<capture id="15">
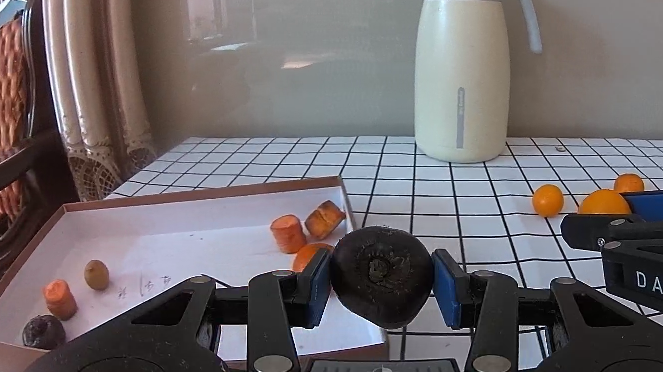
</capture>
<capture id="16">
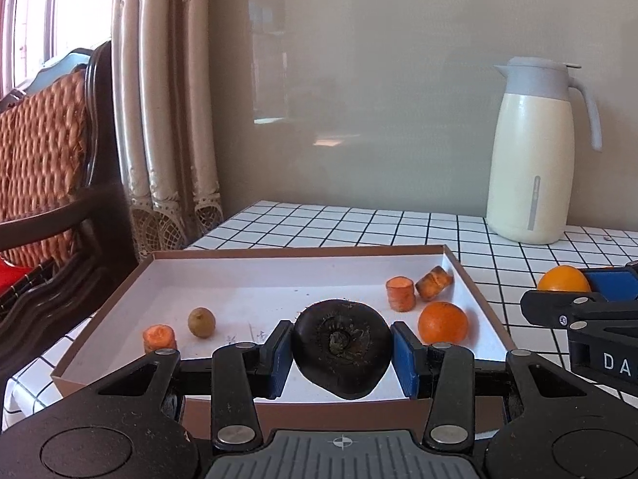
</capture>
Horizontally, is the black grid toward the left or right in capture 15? right
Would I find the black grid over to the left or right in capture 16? right
